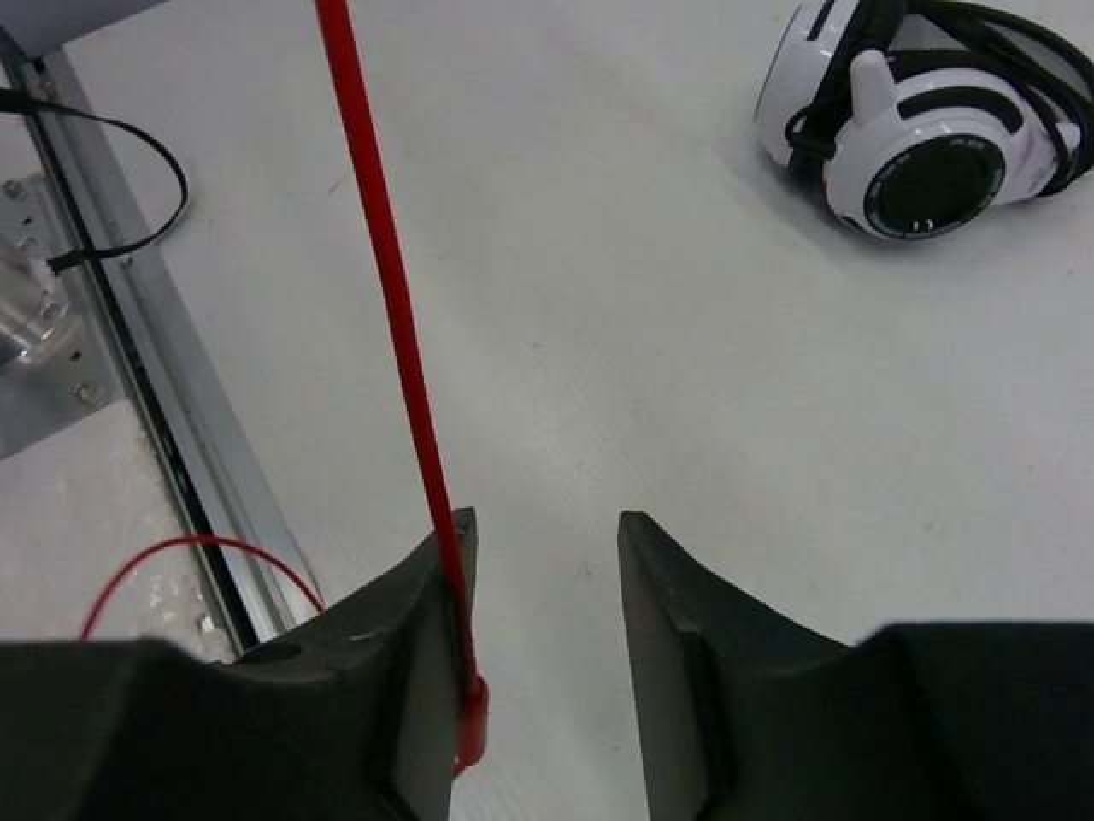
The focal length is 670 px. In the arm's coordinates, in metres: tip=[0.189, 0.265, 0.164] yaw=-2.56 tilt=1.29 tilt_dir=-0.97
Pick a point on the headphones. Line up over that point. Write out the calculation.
Headphones: at (917, 137)
Going straight down, the gripper lands at: (575, 633)
Gap right in the picture: about 0.174 m
Gap up in the picture: about 0.215 m
Picture right, in the arm's axes = (cos(yaw), sin(yaw)) = (cos(-2.56), sin(-2.56)) = (-0.836, -0.549)
Picture up, in the arm's axes = (-sin(yaw), cos(yaw)) = (0.549, -0.836)
Move = gap right * picture right + gap up * picture up = 0.174 * (-0.836, -0.549) + 0.215 * (0.549, -0.836) = (-0.027, -0.275) m
Goal = tip + move = (0.189, 0.265) + (-0.027, -0.275) = (0.162, -0.010) m
Length of the move = sqrt((-0.027)^2 + (-0.275)^2) = 0.276 m
Already lined up (within 0.02 m)? 0.276 >= 0.02, so no
